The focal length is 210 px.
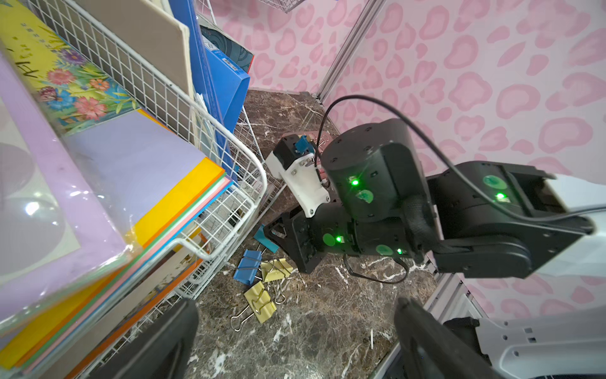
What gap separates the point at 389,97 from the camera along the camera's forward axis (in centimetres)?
69.8

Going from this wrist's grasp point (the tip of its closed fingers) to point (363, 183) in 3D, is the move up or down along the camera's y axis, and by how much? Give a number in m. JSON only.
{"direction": "up", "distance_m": 0.054}

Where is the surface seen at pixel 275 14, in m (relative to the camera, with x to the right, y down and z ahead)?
(-0.053, -0.412, 0.535)

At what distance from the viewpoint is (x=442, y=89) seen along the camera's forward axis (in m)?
0.58

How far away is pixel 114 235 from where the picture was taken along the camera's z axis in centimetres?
12.1

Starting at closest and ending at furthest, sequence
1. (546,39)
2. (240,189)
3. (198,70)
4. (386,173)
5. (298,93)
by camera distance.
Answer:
(386,173)
(240,189)
(198,70)
(546,39)
(298,93)

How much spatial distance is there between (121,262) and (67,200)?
4.5 centimetres

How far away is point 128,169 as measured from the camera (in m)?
0.16

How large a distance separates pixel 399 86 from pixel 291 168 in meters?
0.61

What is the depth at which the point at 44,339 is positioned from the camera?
4.00 inches

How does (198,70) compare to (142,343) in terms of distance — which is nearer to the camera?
(142,343)

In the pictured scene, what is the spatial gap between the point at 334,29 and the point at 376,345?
2.593 ft

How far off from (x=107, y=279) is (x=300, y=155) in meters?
0.20

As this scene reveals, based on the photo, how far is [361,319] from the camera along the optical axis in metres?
0.42

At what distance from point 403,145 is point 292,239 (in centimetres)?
14.1

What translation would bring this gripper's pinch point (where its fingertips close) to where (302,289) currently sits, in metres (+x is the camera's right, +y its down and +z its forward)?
(0.011, 0.124, 0.298)

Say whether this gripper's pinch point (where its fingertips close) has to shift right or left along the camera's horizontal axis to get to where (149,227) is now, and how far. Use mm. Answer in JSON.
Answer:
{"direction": "left", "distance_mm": 100}

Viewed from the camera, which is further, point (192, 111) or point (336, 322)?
point (336, 322)

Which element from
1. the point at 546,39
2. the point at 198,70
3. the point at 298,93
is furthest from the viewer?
the point at 298,93

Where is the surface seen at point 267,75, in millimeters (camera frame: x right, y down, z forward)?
(-89, -331, 664)

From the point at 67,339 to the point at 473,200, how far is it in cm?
27.3

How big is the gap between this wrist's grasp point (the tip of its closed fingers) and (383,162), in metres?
0.11

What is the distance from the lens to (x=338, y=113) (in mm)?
854

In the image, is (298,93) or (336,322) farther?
(298,93)

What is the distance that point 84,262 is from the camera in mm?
110

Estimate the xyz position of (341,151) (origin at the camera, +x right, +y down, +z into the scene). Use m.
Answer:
(0.040, -0.031, 0.187)

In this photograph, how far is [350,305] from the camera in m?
0.42
